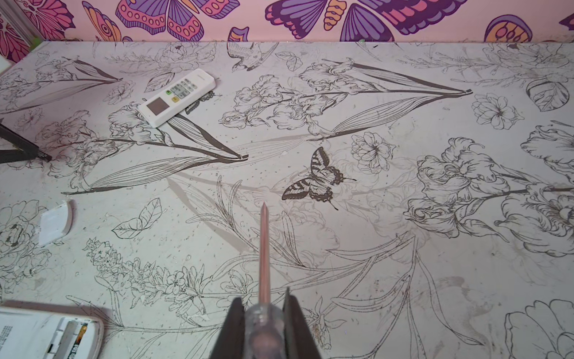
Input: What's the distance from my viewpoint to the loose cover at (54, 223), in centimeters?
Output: It's 29.8 cm away.
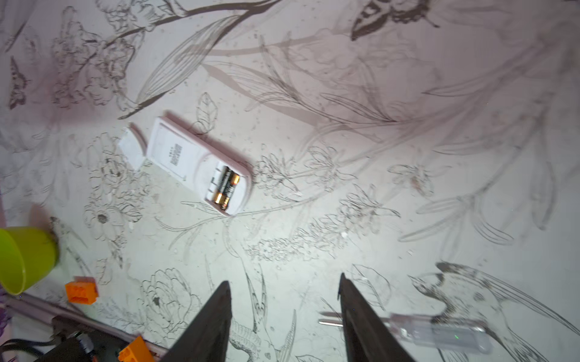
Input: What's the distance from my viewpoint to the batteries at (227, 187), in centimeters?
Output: It's 22.9 cm away.
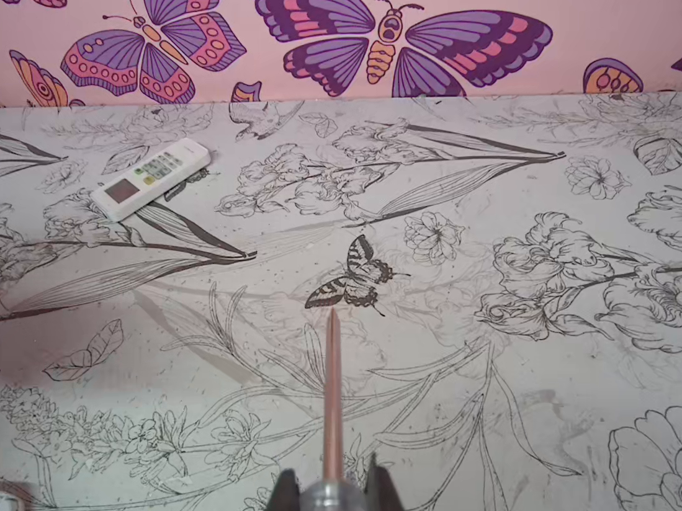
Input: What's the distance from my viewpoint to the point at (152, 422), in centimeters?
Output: It's 29.8 cm away.
